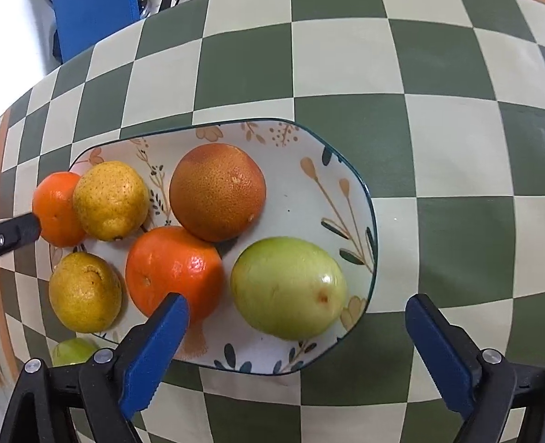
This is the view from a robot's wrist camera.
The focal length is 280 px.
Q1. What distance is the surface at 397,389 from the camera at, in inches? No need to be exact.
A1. Around 6 in.

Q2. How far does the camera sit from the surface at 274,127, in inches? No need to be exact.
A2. Around 6 in.

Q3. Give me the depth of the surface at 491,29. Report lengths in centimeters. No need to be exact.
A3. Around 15 cm.

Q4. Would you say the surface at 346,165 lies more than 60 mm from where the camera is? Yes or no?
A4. Yes.

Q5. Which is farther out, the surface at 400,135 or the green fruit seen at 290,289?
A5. The surface at 400,135.

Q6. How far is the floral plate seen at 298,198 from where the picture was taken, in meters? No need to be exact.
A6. Around 0.17 m.

